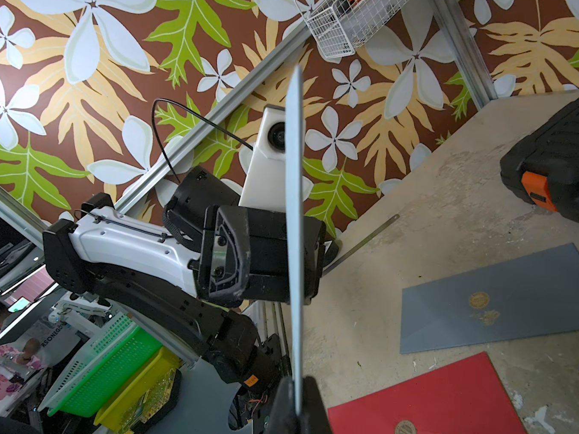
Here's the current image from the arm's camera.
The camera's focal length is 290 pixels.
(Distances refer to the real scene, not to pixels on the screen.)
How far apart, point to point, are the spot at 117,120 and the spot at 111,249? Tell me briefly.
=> Roughly 0.381 metres in a straight line.
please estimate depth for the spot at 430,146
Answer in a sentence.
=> It's roughly 0.784 metres from the lens.
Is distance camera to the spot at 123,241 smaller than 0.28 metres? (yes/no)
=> No
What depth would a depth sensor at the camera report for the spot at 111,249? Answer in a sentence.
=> The depth is 0.384 metres.
